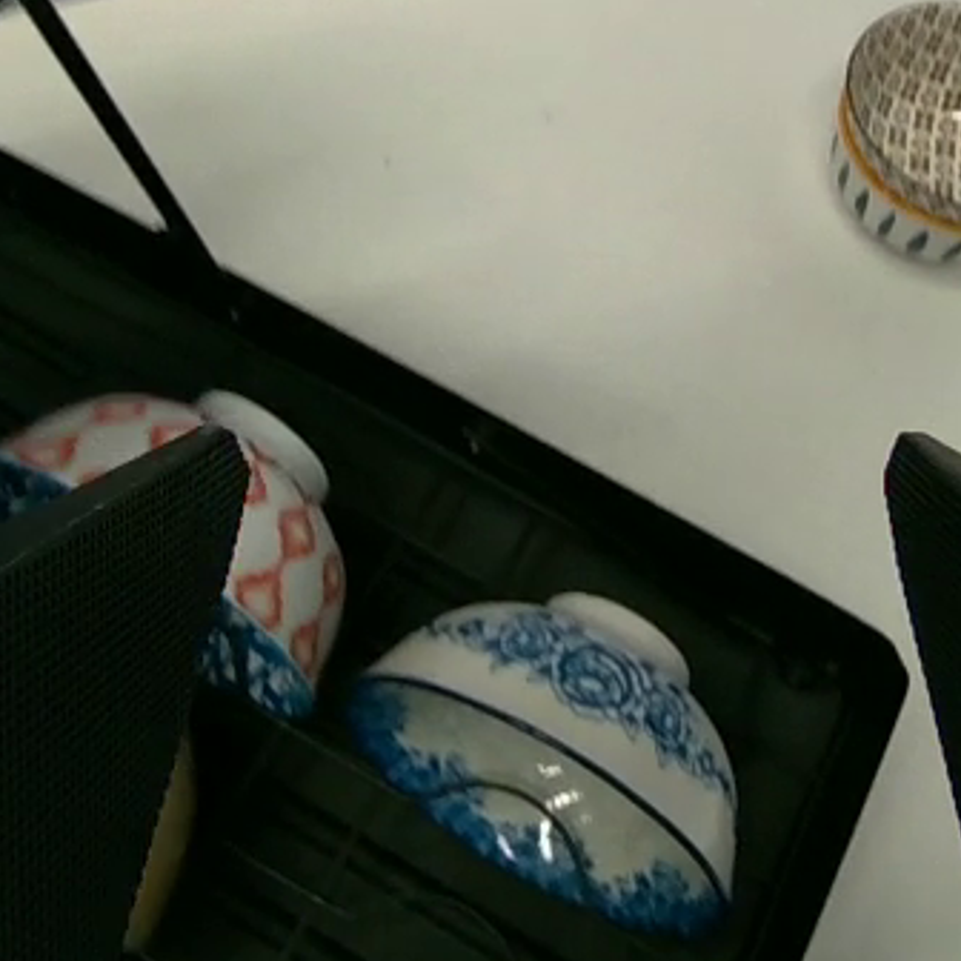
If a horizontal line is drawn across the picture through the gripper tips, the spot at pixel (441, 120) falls above it.
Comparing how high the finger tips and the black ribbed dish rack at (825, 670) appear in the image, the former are higher.
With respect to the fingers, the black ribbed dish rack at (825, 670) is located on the right.
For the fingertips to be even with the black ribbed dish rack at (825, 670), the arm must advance 7.1 cm.
